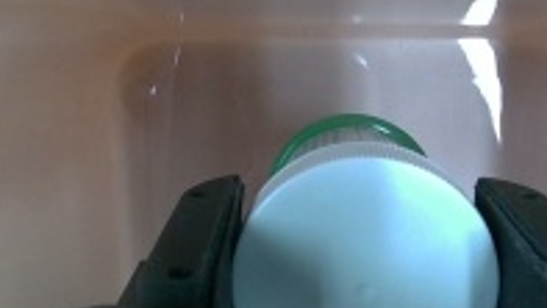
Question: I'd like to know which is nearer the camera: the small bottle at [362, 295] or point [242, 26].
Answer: the small bottle at [362, 295]

